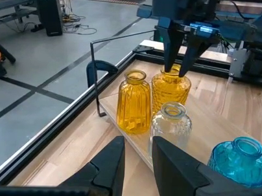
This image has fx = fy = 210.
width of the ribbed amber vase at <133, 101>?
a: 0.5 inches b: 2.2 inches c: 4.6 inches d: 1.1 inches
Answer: b
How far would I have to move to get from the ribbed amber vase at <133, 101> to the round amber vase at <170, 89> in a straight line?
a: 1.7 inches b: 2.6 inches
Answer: b
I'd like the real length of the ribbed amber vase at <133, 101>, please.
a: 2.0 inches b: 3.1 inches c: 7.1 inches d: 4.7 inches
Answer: d
